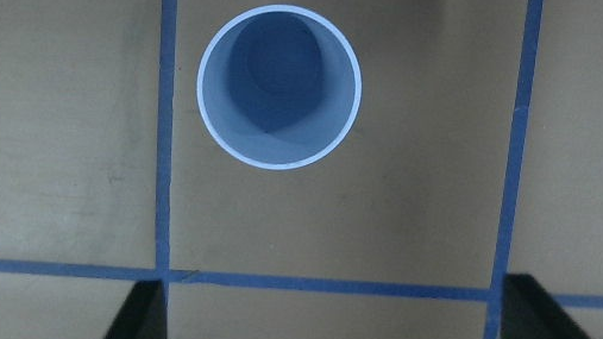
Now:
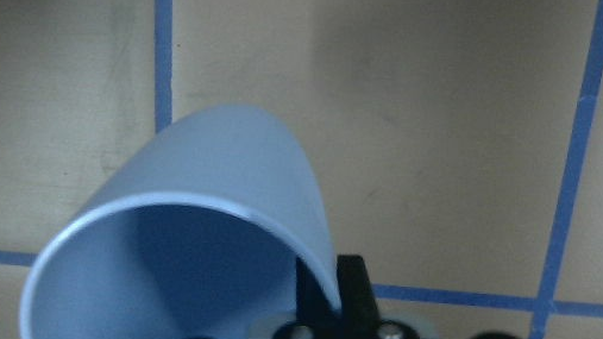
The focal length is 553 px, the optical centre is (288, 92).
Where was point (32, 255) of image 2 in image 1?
[40, 262]
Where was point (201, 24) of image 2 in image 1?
[199, 50]
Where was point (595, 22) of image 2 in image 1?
[523, 45]
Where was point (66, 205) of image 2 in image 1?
[74, 213]
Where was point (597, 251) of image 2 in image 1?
[540, 242]
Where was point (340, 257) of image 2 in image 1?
on the gripper
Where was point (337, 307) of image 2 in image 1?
on the gripper
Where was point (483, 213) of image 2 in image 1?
[442, 211]
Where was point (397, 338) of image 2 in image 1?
on the gripper
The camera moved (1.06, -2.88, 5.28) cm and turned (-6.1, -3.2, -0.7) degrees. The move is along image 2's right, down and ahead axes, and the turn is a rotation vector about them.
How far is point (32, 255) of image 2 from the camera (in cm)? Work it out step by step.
Same point in image 1: (40, 262)
Lens distortion: small
Without the rotation = (40, 262) rotated by (6.1, 3.2, 0.7) degrees = (80, 194)
Disparity in y = 194 - 255 = -61 px
Pixels from centre = 194 - 92 = 102 px
Depth = (focal length * move down - pixels from centre * move ahead) / disparity = (553 * (-2.88) - 102 * 5.28) / (-61) = (-1592.64 - 538.56) / (-61) = -2131.2 / (-61) = 34.9 cm
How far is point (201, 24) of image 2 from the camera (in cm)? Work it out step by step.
Same point in image 1: (199, 50)
Lens distortion: small
Without the rotation = (199, 50) rotated by (6.1, 3.2, 0.7) degrees = (230, -10)
Disparity in y = -10 - 24 = -34 px
Pixels from centre = -10 - 92 = -102 px
Depth = (focal length * move down - pixels from centre * move ahead) / disparity = (553 * (-2.88) - (-102) * 5.28) / (-34) = (-1592.64 - (-538.56)) / (-34) = -1054.08 / (-34) = 31.0 cm
